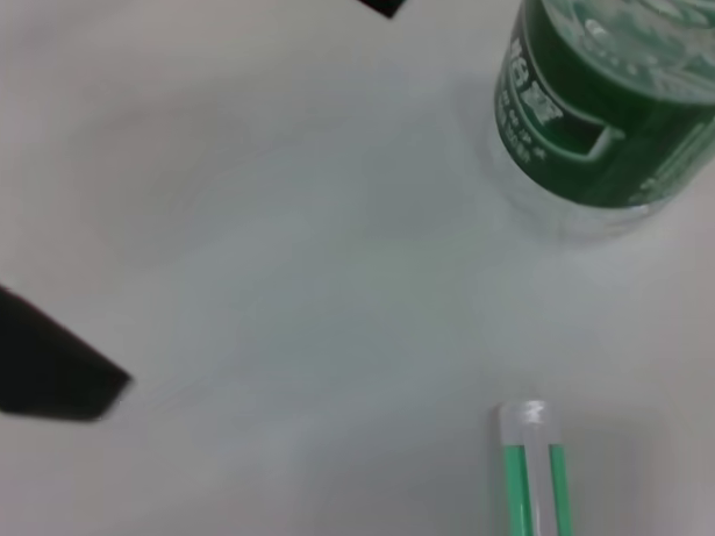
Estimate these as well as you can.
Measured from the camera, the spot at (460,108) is 22.2 centimetres away.
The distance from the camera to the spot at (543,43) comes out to 14.3 centimetres.
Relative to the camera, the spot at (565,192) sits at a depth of 17.6 centimetres.
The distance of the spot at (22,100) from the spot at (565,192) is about 16.9 centimetres.
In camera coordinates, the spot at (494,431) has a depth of 19.3 centimetres.
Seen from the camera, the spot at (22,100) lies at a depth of 22.7 centimetres.
